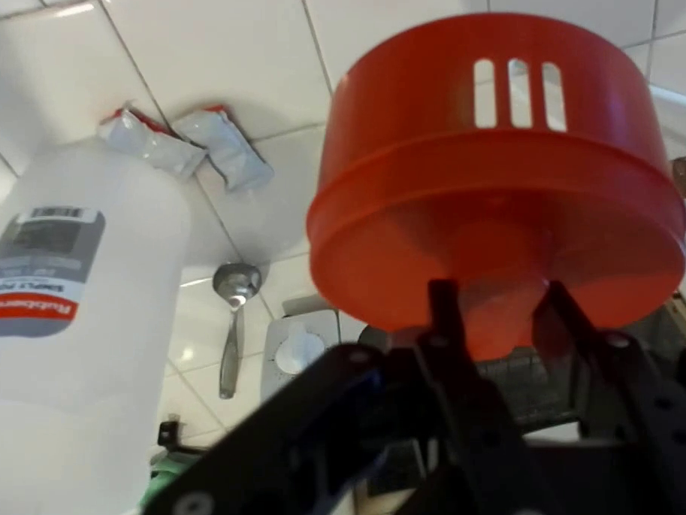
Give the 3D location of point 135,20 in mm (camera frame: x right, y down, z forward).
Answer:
(-121, -140, 339)

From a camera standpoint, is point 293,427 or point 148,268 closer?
point 293,427

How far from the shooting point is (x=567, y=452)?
91mm

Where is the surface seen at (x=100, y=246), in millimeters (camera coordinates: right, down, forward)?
(-133, -6, 321)

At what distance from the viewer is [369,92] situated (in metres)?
0.158

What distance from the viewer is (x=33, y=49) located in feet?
1.141

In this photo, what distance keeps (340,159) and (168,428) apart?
54.2 cm

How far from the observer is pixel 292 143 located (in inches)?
15.73

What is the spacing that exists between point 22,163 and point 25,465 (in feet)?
0.784

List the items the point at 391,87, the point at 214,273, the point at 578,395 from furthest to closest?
the point at 214,273 > the point at 391,87 > the point at 578,395

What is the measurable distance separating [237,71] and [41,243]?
0.154 m

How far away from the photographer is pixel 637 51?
1.200 feet

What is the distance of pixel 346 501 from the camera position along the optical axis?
1.195 ft

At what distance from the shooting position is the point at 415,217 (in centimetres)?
14.0

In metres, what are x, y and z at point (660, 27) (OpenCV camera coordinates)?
(0.216, -0.157, 0.355)

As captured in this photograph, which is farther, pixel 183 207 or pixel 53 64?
pixel 183 207

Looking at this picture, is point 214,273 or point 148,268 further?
point 214,273

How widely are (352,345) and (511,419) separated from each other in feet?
0.134

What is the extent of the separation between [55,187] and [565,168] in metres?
0.316

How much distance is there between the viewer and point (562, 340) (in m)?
0.139

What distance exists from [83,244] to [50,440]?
112mm

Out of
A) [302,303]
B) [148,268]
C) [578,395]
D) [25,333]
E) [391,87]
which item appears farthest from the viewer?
[302,303]

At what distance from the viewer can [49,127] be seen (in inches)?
15.05
